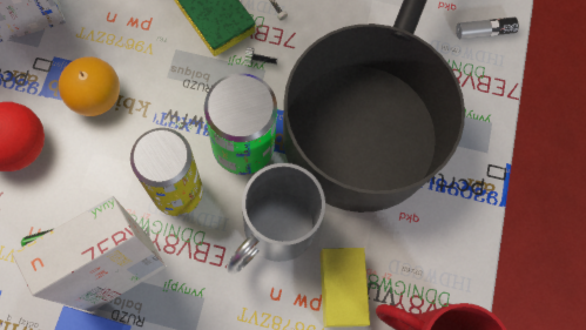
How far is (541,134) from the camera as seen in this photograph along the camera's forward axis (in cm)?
165.0

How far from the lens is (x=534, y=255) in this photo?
5.158 ft

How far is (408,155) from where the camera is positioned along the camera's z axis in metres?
0.727

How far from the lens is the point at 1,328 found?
0.663m

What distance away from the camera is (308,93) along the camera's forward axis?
740 millimetres

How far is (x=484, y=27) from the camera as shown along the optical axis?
75.6cm

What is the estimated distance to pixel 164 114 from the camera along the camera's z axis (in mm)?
729
